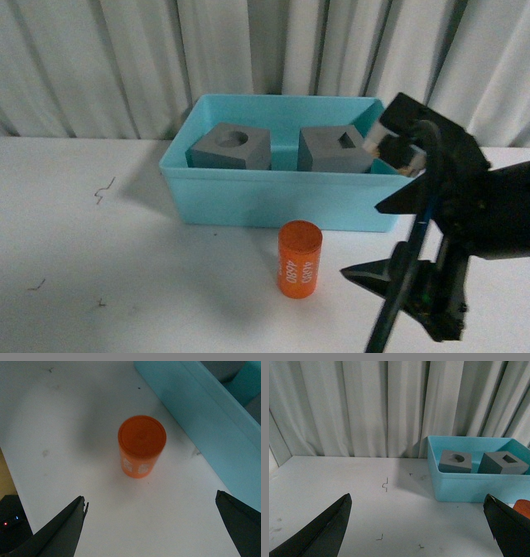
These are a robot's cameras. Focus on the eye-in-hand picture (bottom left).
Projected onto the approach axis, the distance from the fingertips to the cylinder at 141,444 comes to 0.062m.
